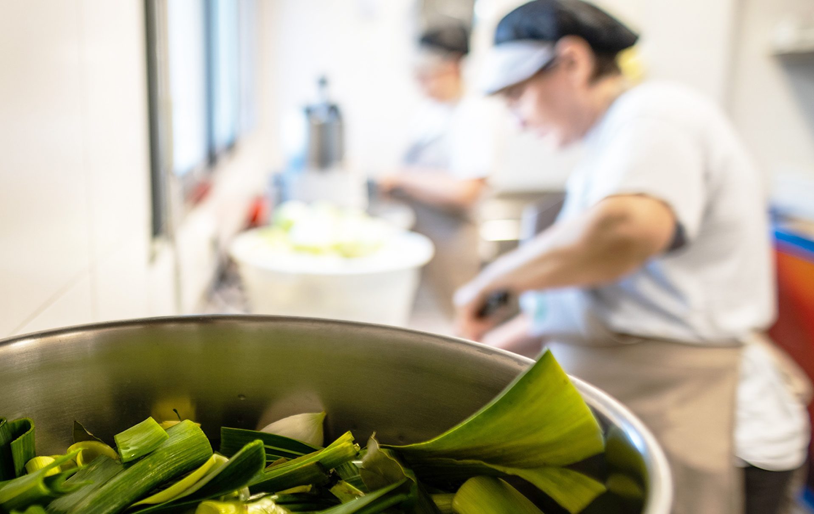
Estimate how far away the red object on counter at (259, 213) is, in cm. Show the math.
Opposite edges: (261, 194), (256, 227)
Actual size: about 10.5 cm
Size in pixels = sqrt((261 - 256)^2 + (227 - 194)^2) = 33 px
Focal length: about 640 px
Distance = focal length * actual size / size in pixels = 640 * 10.5 / 33 = 203.6 cm
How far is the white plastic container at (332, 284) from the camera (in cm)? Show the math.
Opposite edges: (230, 254), (432, 256)
Actual size: about 36.5 cm
Size in pixels = sqrt((432 - 230)^2 + (256 - 254)^2) = 202 px
Distance = focal length * actual size / size in pixels = 640 * 36.5 / 202 = 115.6 cm
